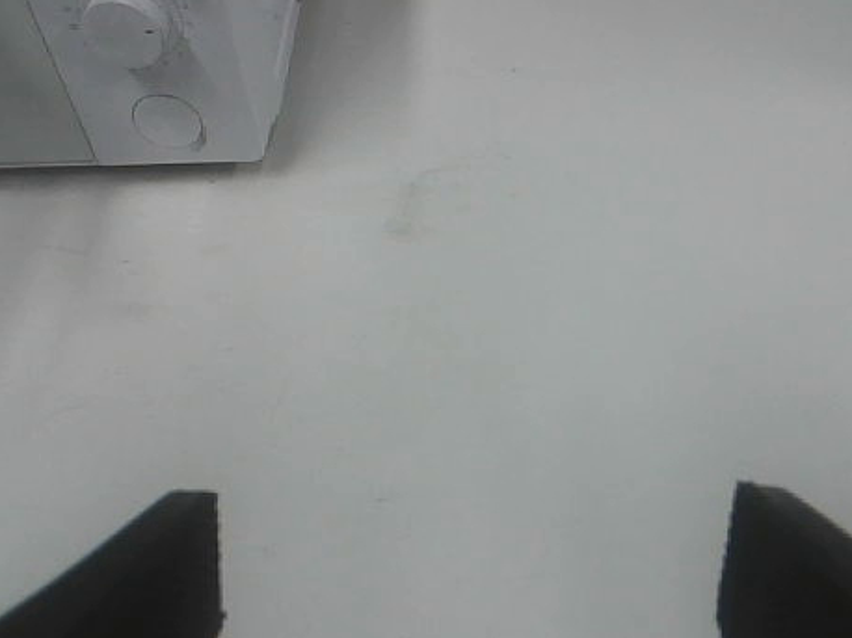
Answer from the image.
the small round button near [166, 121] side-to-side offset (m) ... 0.153 left
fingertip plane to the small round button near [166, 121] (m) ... 0.399
